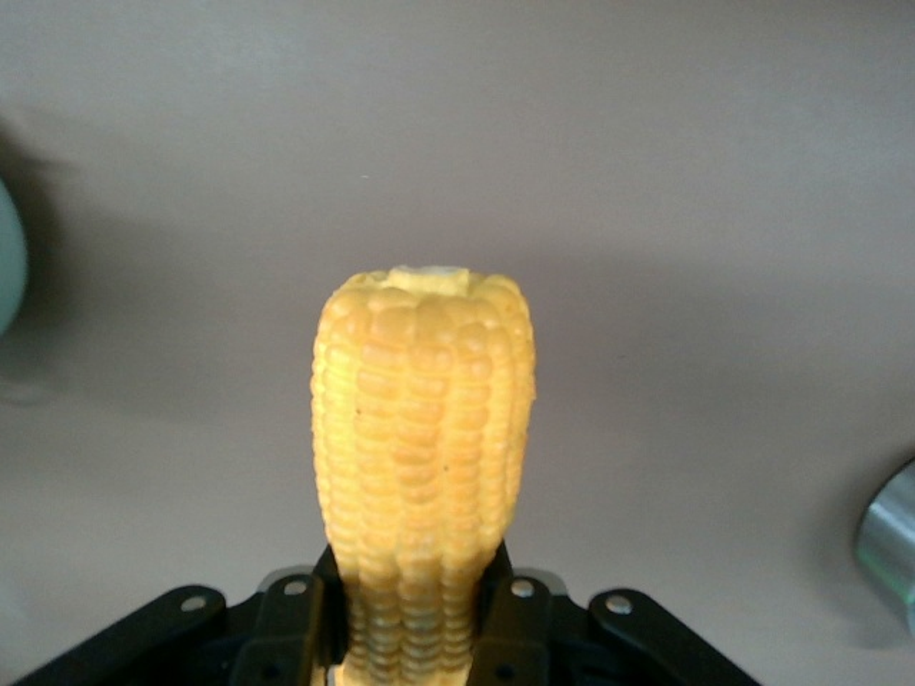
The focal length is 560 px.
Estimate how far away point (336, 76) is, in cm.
43.5
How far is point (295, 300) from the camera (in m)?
0.498
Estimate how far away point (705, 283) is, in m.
0.489
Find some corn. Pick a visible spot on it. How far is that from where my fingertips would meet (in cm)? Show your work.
Where the fingertips would meet: pixel (424, 546), depth ≈ 16.4 cm
Corn: pixel (423, 370), depth ≈ 10.6 cm
Ahead = object depth - fingertip depth = 10.6 - 16.4 = -5.8 cm
Right of the fingertips ≈ 0.4 cm
Down from the fingertips ≈ -5.5 cm
Total distance = sqrt(ahead^2 + right^2 + down^2) = sqrt((-5.8)^2 + 0.4^2 + (-5.5)^2) = 8.0 cm
